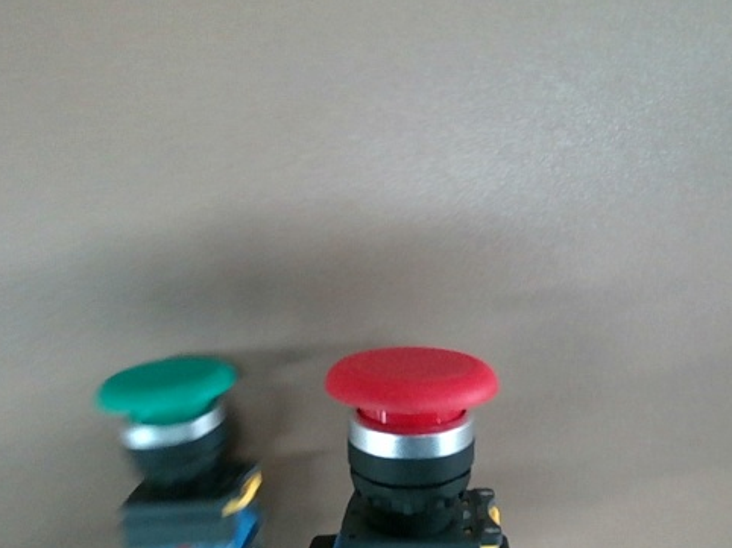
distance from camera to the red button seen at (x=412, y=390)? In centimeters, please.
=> 12.9 cm
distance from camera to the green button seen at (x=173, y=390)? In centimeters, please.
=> 17.7 cm
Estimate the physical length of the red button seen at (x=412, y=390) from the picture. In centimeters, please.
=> 3.9 cm
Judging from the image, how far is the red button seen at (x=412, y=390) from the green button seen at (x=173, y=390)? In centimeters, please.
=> 8.9 cm
